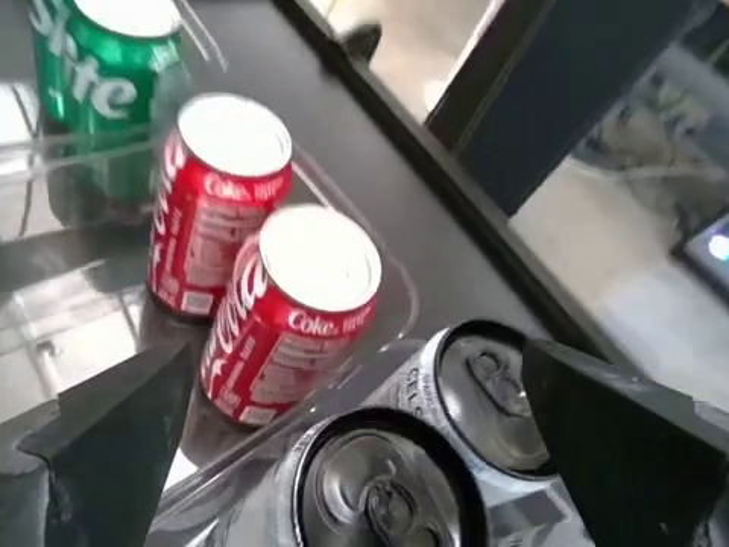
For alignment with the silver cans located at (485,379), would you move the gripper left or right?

Easy: right.

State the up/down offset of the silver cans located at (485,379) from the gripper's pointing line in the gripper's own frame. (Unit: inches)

1.3 inches down relative to the gripper axis.

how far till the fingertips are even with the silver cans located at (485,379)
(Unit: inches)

Roughly 1.7 inches.

